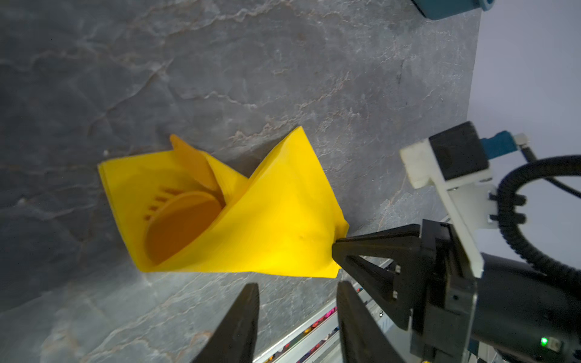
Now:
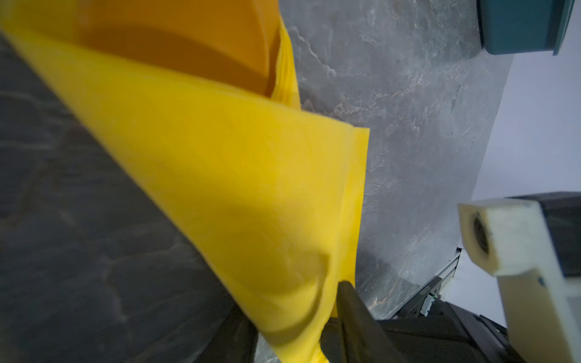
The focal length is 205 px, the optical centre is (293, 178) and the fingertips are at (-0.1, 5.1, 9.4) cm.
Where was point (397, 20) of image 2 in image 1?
[305, 44]
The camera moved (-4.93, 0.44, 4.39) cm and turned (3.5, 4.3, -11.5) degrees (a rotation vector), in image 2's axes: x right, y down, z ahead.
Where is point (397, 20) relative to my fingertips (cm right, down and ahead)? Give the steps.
Same point in image 1: (305, 44)
Lens distortion: small
Without the rotation = (305, 44) rotated by (-3.5, -4.3, 11.5) degrees = (314, 65)
Shift in x = 314 - 397 = -83 px
Pixels from centre = 314 - 293 = 21 px
Depth = (focal length * move right - pixels from centre * move ahead) / shift = (205 * (-4.93) - 21 * 4.39) / (-83) = (-1010.65 - 92.19) / (-83) = -1102.84 / (-83) = 13.3 cm
Right of the camera ~ 6.7 cm
Down from the camera ~ -9.6 cm
From the fingertips = (right, down, depth) - fingertips = (6.7, -9.6, 13.3) - (-0.1, 5.1, 9.4) = (6.8, -14.7, 3.9) cm
If I closed now, would that point be between the fingertips? no
